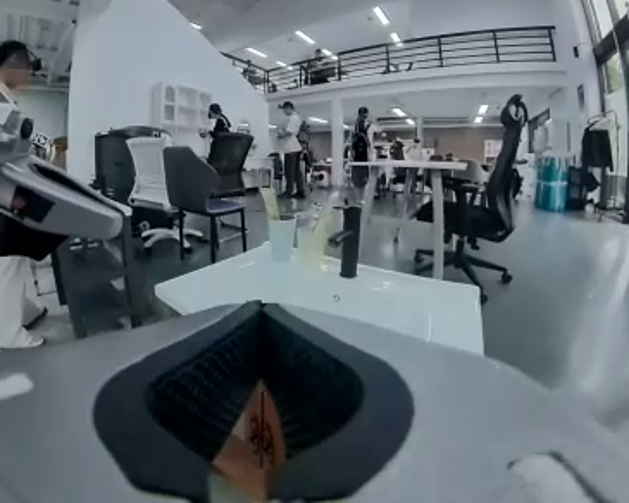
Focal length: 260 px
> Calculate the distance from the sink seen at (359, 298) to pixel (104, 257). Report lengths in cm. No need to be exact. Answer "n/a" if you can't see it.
151 centimeters.
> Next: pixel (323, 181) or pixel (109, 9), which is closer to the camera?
Pixel (109, 9).
